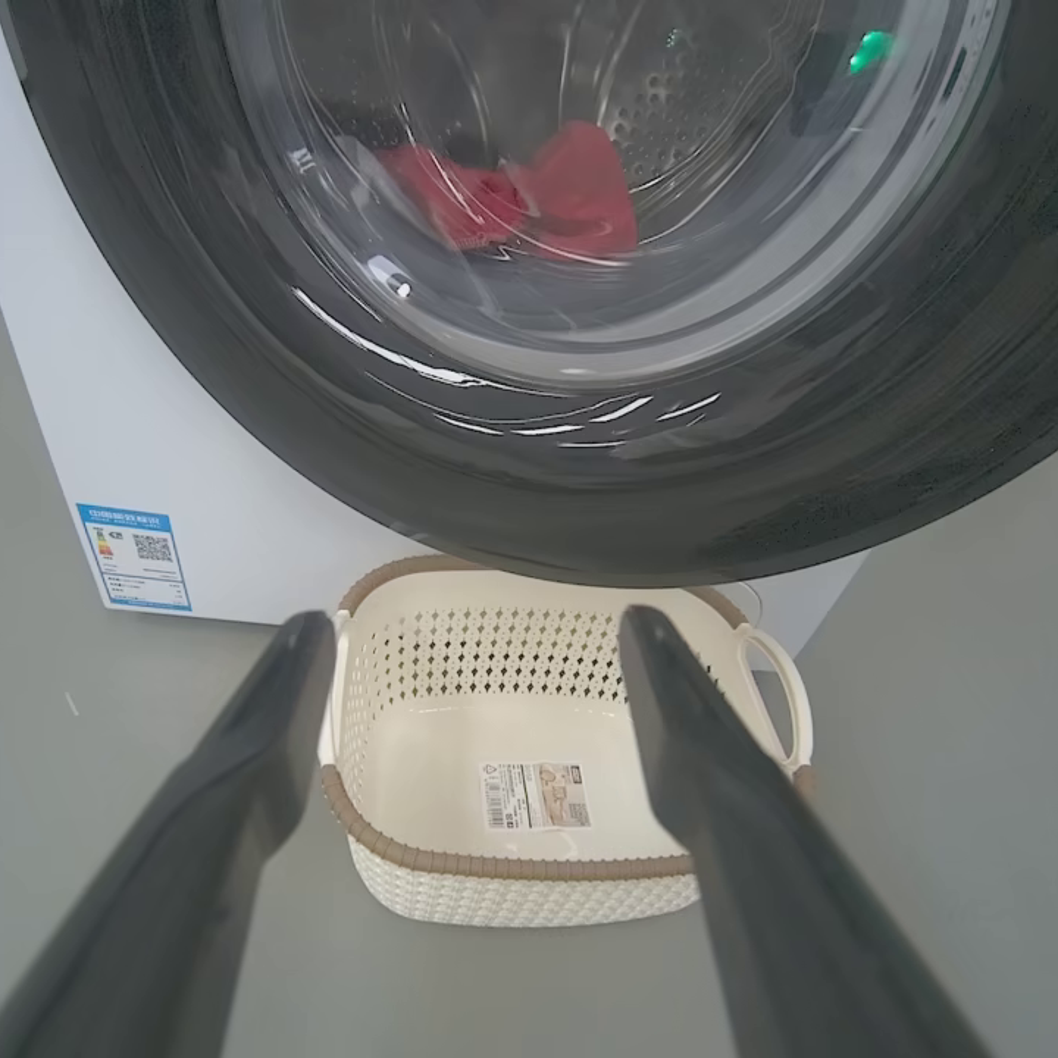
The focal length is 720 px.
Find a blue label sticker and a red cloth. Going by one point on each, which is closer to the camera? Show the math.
Blue label sticker: pixel (125, 534), depth ≈ 53.9 cm
Red cloth: pixel (556, 207), depth ≈ 45.0 cm
Depths: 45.0 < 53.9
Closer to the camera: red cloth
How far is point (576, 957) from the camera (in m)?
0.47
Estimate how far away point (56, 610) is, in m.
0.62
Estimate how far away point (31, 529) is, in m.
0.69
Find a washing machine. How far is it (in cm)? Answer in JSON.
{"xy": [601, 291], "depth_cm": 43.0}
